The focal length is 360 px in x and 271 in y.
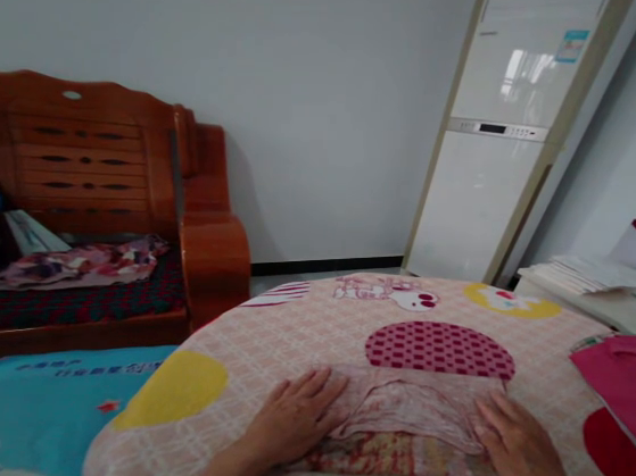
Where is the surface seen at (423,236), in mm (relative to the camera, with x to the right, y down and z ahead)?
(574, -15, 1868)

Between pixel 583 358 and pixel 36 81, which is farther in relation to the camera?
pixel 36 81

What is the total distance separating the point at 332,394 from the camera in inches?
17.40

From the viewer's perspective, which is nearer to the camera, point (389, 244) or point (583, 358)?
point (583, 358)

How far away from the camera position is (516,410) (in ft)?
1.338

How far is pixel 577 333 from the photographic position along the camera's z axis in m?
0.636

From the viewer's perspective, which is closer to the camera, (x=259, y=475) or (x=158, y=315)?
(x=259, y=475)

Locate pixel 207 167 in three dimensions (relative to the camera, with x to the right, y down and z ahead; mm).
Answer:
(-360, -314, 1337)

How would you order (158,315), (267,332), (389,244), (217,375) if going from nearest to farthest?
(217,375) < (267,332) < (158,315) < (389,244)

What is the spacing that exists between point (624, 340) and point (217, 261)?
86.4cm

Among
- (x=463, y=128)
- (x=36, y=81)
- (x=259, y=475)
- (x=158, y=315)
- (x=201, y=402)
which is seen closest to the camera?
(x=259, y=475)

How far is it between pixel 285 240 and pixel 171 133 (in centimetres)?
85.0

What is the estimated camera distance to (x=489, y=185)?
69.15 inches

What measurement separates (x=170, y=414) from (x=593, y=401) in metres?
0.590

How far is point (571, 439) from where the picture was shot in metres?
0.387

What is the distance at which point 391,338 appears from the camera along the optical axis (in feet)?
1.973

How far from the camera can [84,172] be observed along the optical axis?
1.287 m

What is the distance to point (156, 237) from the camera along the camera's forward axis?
1363 mm

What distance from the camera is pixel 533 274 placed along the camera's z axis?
113.7cm

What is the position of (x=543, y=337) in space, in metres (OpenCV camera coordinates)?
(0.442, 0.258, 0.620)

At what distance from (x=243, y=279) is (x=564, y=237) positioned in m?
1.384

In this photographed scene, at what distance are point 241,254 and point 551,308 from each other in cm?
76.8

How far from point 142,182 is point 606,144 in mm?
1678
